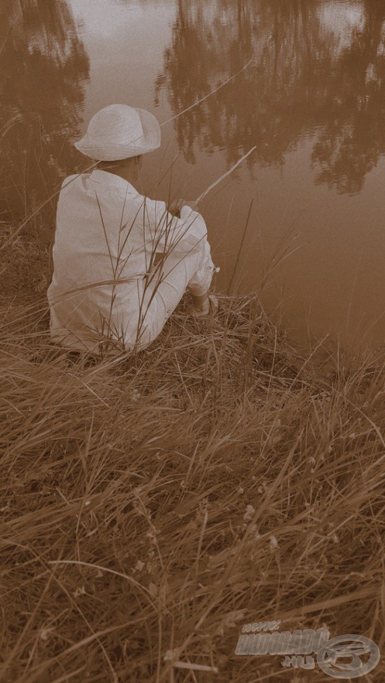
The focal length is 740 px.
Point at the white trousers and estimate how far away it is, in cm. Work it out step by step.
Location: (173, 287)
Edge pixels: (139, 345), (209, 245)
Span in the image = sqrt((209 - 139)^2 + (345 - 245)^2) = 122 px
Real span ≈ 47.7 cm
Depth = focal length * real span / span in the image = 740 * 47.7 / 122 = 289.3 cm
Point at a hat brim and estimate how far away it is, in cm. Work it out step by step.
Location: (123, 147)
Edge pixels: (82, 153), (160, 131)
Span in the image = sqrt((160 - 82)^2 + (153 - 131)^2) = 81 px
Real span ≈ 28.0 cm
Depth = focal length * real span / span in the image = 740 * 28.0 / 81 = 255.8 cm
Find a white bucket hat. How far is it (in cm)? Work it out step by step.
Location: (119, 134)
Edge pixels: (74, 143), (159, 125)
Span in the image = sqrt((159 - 74)^2 + (143 - 125)^2) = 87 px
Real span ≈ 30.2 cm
Depth = focal length * real span / span in the image = 740 * 30.2 / 87 = 256.9 cm
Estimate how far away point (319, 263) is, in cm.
355.2
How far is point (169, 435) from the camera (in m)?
1.991
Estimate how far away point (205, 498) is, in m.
1.857
